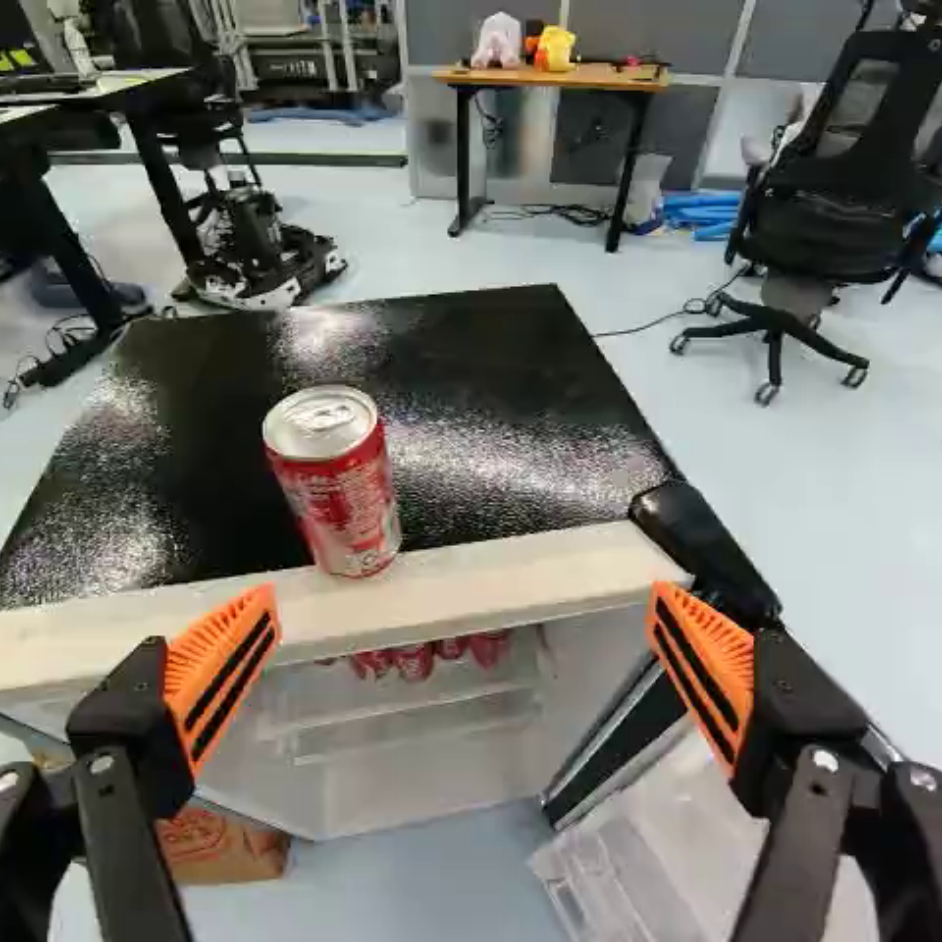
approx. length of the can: 110mm.
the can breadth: 55mm.
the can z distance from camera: 225mm.
